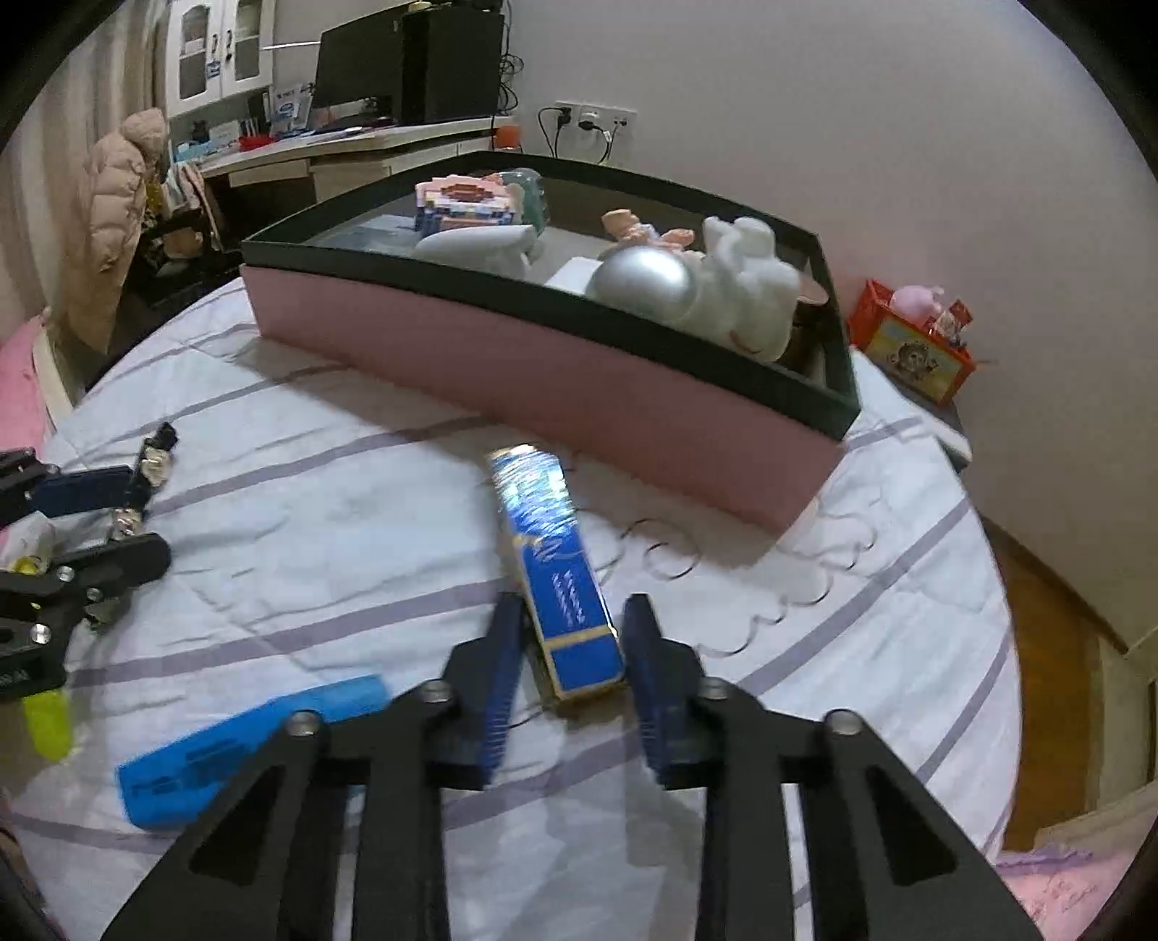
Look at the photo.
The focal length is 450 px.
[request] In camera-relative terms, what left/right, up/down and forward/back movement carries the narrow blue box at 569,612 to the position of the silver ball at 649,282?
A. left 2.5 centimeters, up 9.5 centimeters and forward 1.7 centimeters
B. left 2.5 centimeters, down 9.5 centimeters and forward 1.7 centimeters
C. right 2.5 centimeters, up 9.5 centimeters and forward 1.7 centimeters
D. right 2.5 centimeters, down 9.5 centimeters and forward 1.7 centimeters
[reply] C
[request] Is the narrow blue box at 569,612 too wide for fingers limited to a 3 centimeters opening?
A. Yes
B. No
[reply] B
